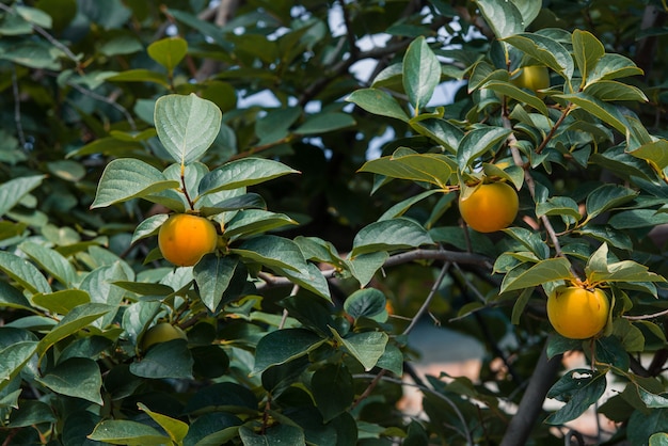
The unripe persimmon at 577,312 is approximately 6 cm in width.
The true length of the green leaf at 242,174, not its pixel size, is 11 cm.
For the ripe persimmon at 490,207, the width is 6 cm.
